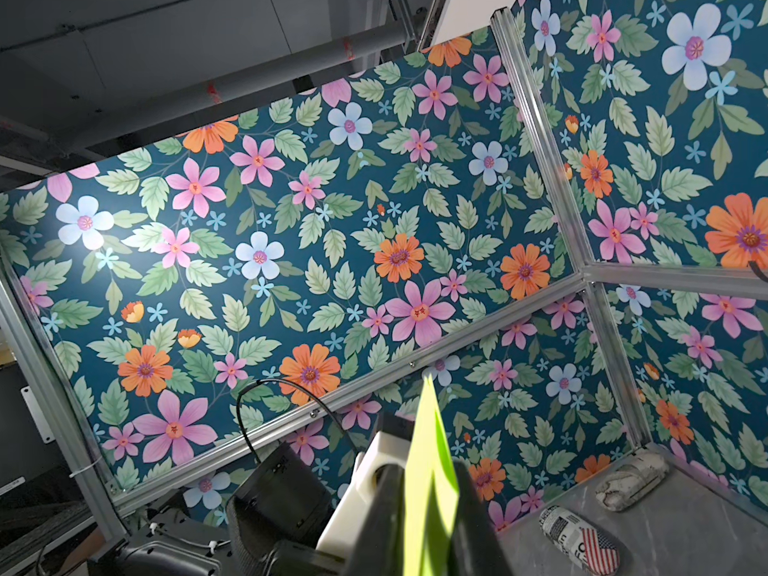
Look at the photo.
my fingertips and the paper located at x=432, y=492: how far apart? Tell me briefly.
1.7 centimetres in a straight line.

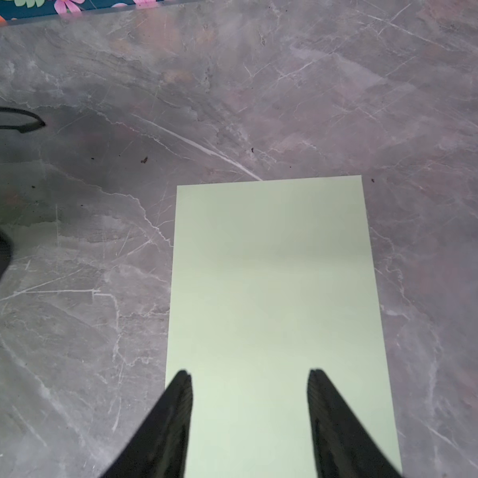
my fingertips and the pale green paper located at x=276, y=297: how far apart? Tell me briefly.
17.9 centimetres in a straight line.

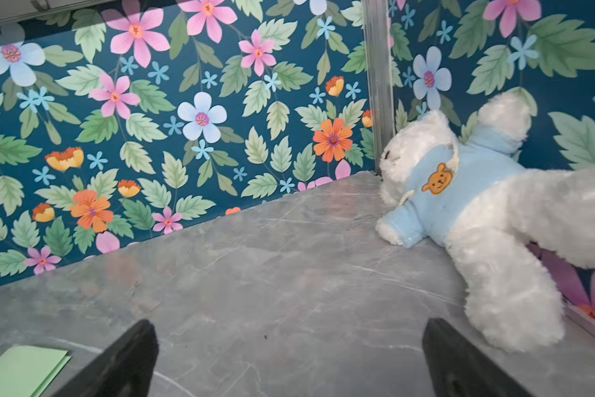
my fingertips and the marble located at x=287, y=307: how far apart? Tell me briefly.
24.2 centimetres in a straight line.

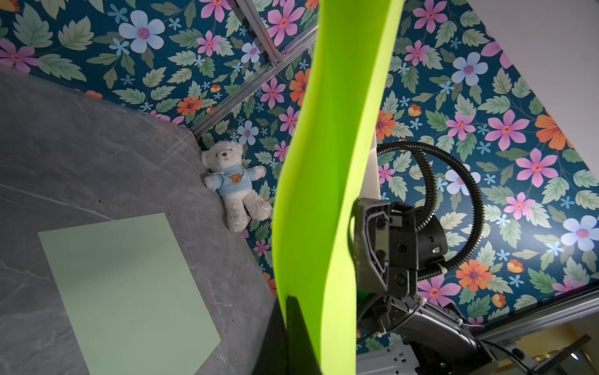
my fingertips and the pale green sheet located at x=142, y=323: how far apart? Tell me briefly.
39.4 centimetres in a straight line.

